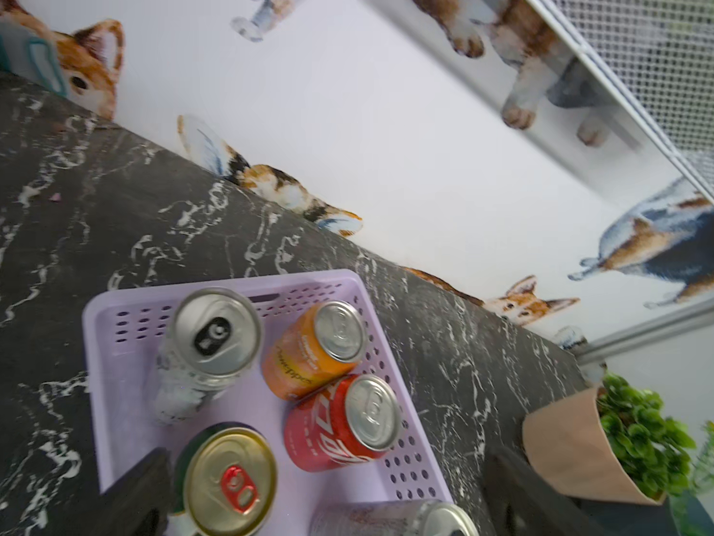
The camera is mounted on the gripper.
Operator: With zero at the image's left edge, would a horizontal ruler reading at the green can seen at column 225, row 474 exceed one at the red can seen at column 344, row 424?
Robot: no
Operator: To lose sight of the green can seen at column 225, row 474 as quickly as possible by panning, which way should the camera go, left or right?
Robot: right
